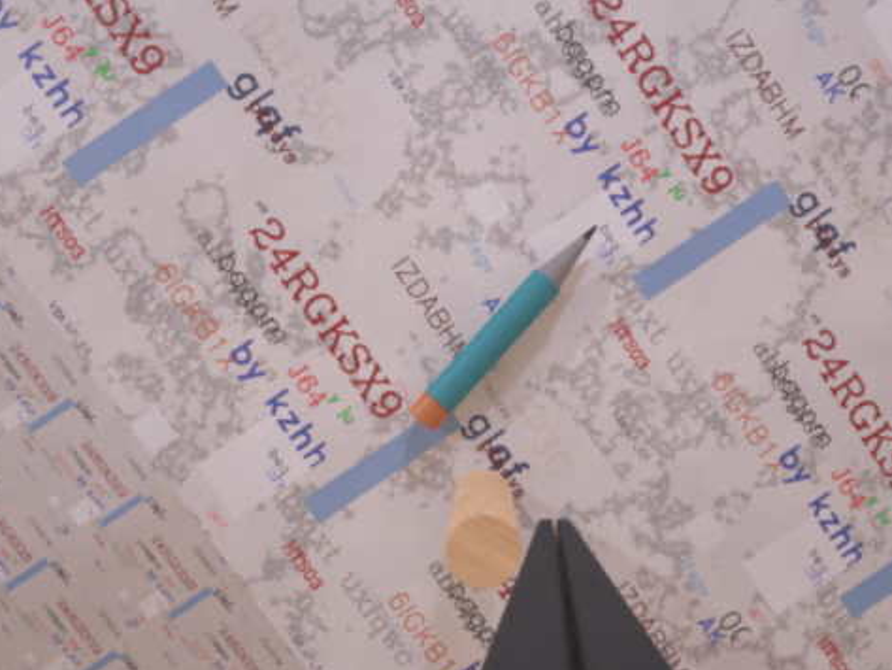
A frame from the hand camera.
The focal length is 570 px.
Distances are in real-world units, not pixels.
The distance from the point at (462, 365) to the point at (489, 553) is 101 millimeters.
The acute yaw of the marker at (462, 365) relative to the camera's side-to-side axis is 48°.
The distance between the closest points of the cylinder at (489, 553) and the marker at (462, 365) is 29 millimeters.
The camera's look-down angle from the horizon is 86°.
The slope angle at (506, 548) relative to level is 0°.
